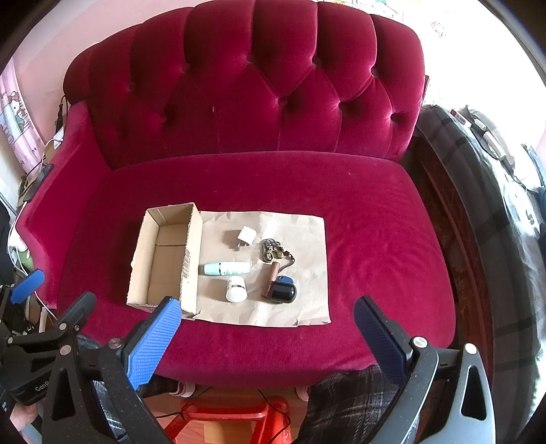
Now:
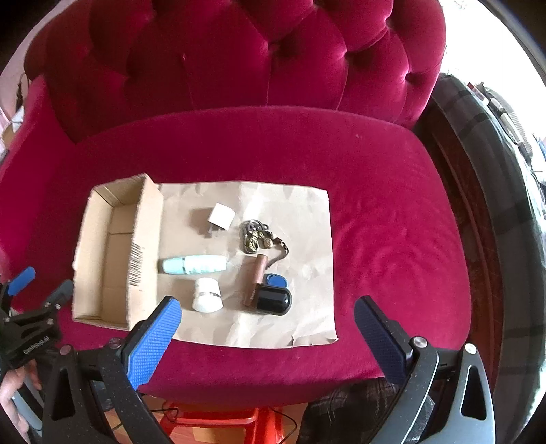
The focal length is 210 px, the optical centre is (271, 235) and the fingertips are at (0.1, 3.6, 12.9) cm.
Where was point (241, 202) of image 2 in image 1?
[261, 226]
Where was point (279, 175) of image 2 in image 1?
[288, 207]
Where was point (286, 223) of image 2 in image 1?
[293, 240]
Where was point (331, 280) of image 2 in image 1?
[325, 281]
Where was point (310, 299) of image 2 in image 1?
[310, 294]
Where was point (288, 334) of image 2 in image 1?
[294, 317]
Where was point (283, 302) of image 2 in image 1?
[290, 293]
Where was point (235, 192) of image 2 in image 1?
[257, 219]
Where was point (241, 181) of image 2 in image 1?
[261, 211]
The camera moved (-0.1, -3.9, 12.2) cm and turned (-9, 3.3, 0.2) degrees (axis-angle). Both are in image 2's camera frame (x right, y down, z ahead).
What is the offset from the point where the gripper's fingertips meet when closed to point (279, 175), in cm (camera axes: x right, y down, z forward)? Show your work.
In image 1: (288, 207)
Lens distortion: small
Corrected for the turn = (288, 207) rotated by (9, -3.3, -0.2) degrees = (276, 173)
Parallax in x = 276 - 279 = -3 px, too small to triangulate
Depth by eye ≈ 34.3 cm
Right of the camera ≈ 1.3 cm
Down from the camera ≈ -10.1 cm
Offset = (right, down, depth) - fingertips = (1.3, -10.1, 34.3) - (0.1, 3.6, 12.9) = (1.2, -13.7, 21.4) cm
Between the fingers? no
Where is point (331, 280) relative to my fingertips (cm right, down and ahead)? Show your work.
In image 1: (325, 281)
Lens distortion: small
Corrected for the turn = (325, 281) rotated by (9, -3.3, -0.2) degrees = (311, 247)
Parallax in y = 247 - 280 = -33 px
Pixels from centre = 247 - 235 = 12 px
Depth = (focal length · move down - pixels from centre · move ahead) / parallax = (210 · (-3.9) - 12 · 12.2) / (-33) = (-819 - 146.4) / (-33) = -965.4 / (-33) = 29.3 cm
Right of the camera ≈ 8.7 cm
Down from the camera ≈ 6.6 cm
Offset = (right, down, depth) - fingertips = (8.7, 6.6, 29.3) - (0.1, 3.6, 12.9) = (8.6, 3.0, 16.4) cm
Between the fingers? no
